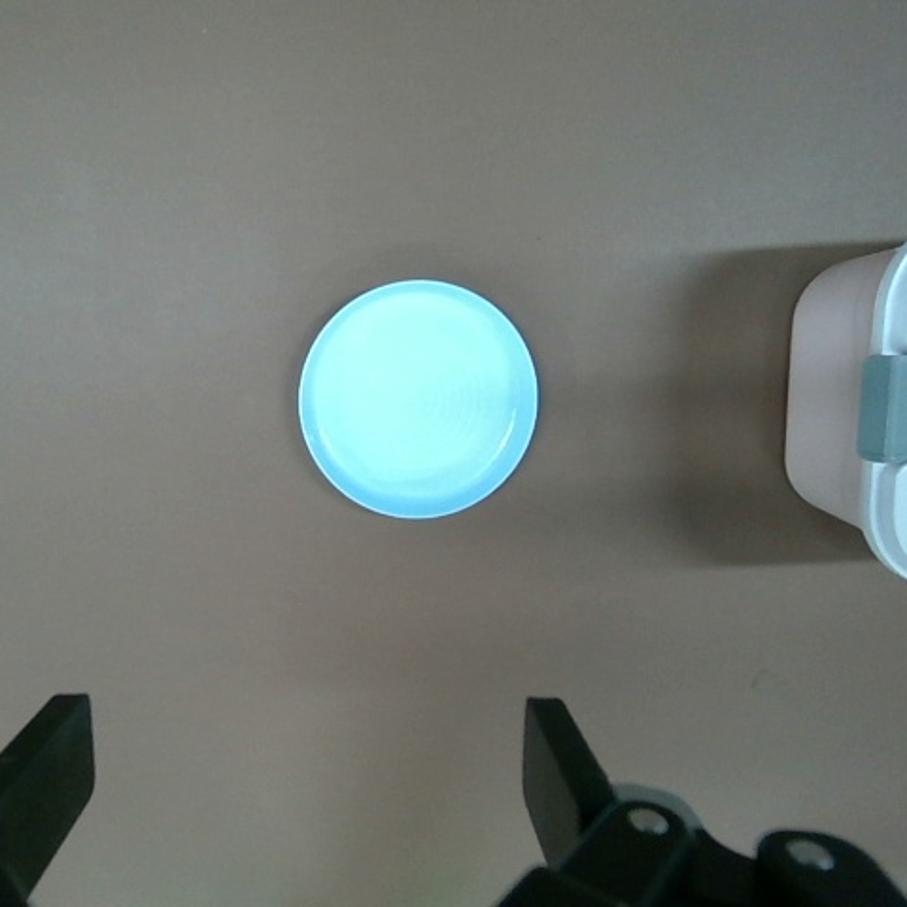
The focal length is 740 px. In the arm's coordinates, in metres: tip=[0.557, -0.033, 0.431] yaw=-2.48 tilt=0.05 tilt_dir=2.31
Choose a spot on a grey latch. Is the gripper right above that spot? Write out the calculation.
Grey latch: at (890, 405)
Going straight down, the gripper lands at: (339, 466)
Gap right in the picture: about 0.330 m
Gap up in the picture: about 0.051 m
Picture right, in the arm's axes = (cos(yaw), sin(yaw)) = (cos(-2.48), sin(-2.48)) = (-0.789, -0.614)
Picture up, in the arm's axes = (-sin(yaw), cos(yaw)) = (0.614, -0.789)
Move = gap right * picture right + gap up * picture up = 0.330 * (-0.789, -0.614) + 0.051 * (0.614, -0.789) = (-0.229, -0.243) m
New position = tip + move = (0.557, -0.033) + (-0.229, -0.243) = (0.328, -0.276) m
Length of the move = sqrt((-0.229)^2 + (-0.243)^2) = 0.334 m
Lined up (within 0.02 m)? 0.334 >= 0.02, so no
